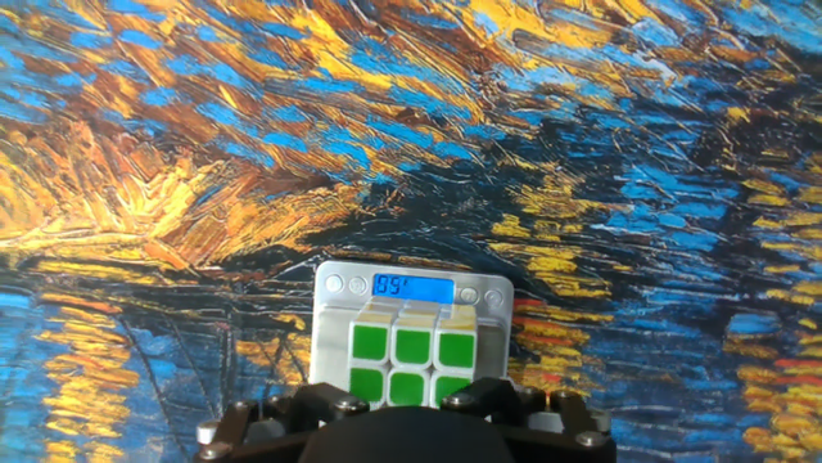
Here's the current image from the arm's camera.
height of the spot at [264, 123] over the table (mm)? It's 0 millimeters up.
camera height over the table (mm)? It's 310 millimeters up.
